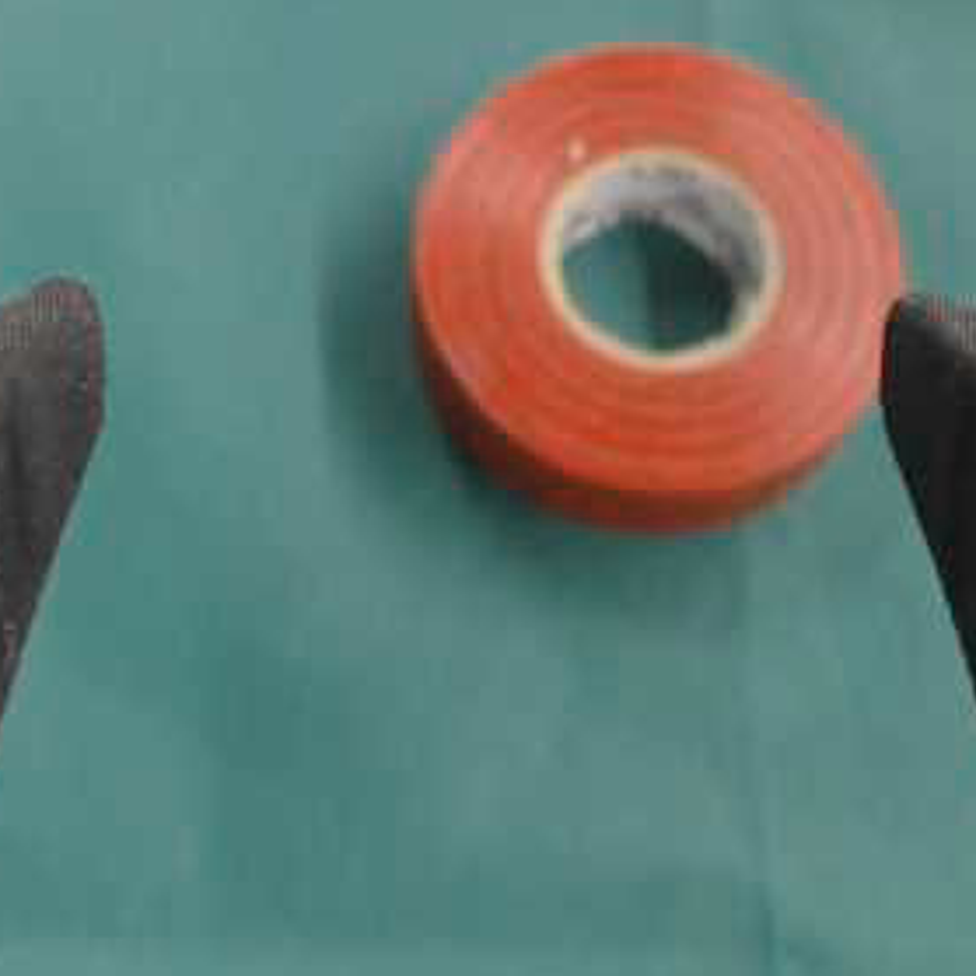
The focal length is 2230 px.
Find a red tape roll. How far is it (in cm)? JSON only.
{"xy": [627, 439], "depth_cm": 31.8}
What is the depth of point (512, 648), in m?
0.321
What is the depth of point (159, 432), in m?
0.330
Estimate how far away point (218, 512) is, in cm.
32.5
